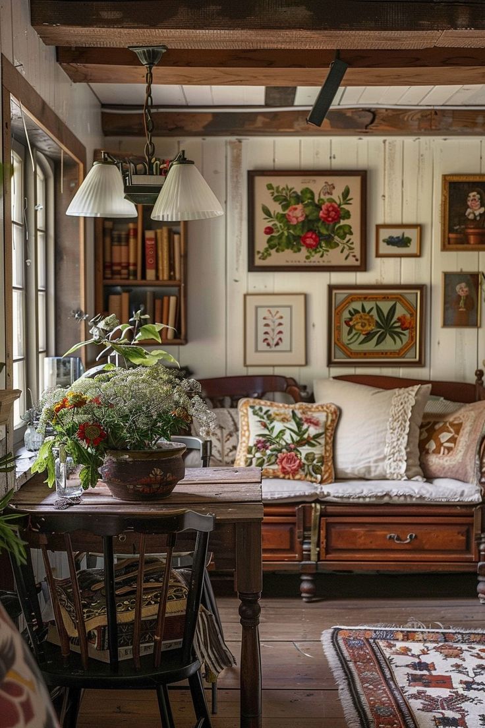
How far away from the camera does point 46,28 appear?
2.81 metres

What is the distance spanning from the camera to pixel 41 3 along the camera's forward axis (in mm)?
2766

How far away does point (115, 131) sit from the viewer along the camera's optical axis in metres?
4.49

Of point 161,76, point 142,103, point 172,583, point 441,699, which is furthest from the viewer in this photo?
point 142,103

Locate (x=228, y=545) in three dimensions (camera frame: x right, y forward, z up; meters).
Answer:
(-0.04, 2.36, -0.56)

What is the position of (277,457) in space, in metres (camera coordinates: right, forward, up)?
(0.19, 4.09, -0.50)

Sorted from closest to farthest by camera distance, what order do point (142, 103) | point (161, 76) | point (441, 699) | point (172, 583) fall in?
point (172, 583), point (441, 699), point (161, 76), point (142, 103)

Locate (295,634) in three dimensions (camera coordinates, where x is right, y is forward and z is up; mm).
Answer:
(238, 3426, -1213)

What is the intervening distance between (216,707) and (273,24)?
2504mm

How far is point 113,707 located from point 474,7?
2.90 metres

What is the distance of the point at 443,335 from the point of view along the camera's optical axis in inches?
185

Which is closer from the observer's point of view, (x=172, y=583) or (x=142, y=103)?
(x=172, y=583)

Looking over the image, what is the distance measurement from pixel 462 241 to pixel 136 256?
1.97 m

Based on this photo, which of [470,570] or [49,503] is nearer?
[49,503]

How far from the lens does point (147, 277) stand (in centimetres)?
445

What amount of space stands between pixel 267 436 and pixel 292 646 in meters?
1.19

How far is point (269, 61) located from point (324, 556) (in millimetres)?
2395

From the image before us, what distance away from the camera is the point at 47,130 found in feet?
10.2

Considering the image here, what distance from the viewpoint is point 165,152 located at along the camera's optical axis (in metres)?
4.63

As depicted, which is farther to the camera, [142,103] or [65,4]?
[142,103]

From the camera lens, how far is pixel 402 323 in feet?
15.3

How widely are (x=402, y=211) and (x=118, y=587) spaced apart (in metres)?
3.17

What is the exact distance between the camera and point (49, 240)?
12.4 ft
